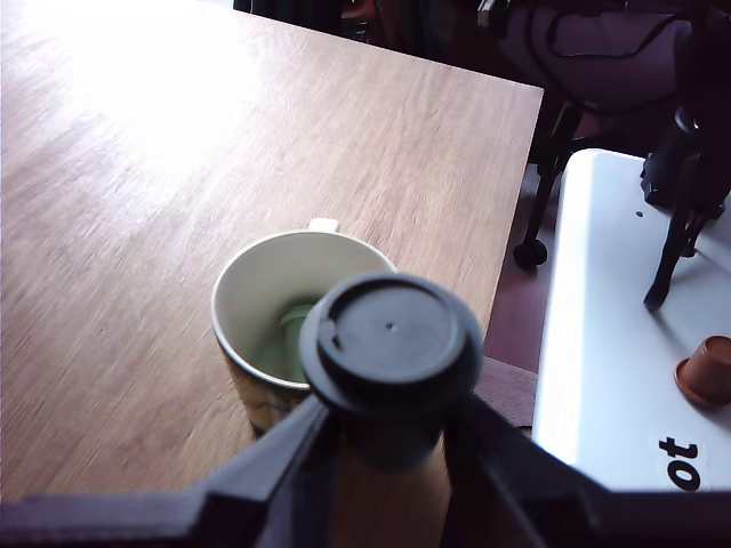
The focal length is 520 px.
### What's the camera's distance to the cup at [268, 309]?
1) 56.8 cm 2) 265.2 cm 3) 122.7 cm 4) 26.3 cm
4)

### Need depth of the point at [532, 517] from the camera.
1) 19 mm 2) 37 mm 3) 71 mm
3)

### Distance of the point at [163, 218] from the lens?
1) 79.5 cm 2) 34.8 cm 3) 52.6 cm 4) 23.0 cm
2)

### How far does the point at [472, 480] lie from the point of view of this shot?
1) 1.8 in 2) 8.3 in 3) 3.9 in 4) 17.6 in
3)

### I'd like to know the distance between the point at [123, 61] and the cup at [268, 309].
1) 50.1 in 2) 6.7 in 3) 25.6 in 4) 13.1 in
4)

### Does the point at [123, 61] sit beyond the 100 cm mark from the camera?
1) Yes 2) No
2)

